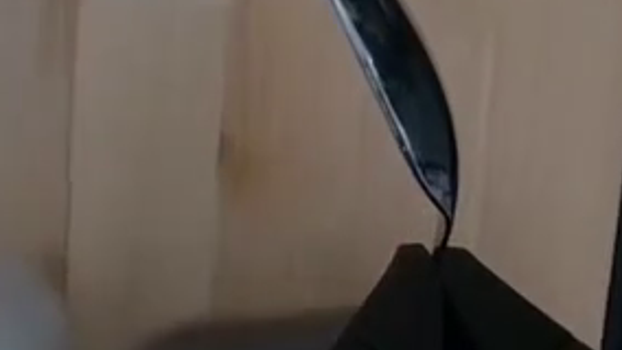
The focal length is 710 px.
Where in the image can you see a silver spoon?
(384,57)

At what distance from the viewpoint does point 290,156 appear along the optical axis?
24.9cm

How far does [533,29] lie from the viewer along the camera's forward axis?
25.6cm

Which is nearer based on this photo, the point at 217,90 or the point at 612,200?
the point at 217,90

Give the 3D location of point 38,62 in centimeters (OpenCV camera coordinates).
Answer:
(-8.6, -3.6, 23.3)

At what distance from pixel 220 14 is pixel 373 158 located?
73 mm

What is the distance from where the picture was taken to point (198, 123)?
24.3 centimetres

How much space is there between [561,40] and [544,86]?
1.8cm

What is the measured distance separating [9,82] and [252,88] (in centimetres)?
7.6

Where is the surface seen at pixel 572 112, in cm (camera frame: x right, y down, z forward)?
(10.0, -2.4, 26.3)

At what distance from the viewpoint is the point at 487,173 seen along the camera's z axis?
0.261 m

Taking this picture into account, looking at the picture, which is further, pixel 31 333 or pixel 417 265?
pixel 31 333

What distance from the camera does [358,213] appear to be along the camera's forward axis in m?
0.256

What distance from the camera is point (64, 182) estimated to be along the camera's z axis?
0.240 metres

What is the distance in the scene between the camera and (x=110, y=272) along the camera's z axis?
24.6 cm

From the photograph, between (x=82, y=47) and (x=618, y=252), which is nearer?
(x=82, y=47)

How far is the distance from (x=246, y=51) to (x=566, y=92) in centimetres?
12.0

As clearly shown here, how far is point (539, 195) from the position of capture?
0.872ft
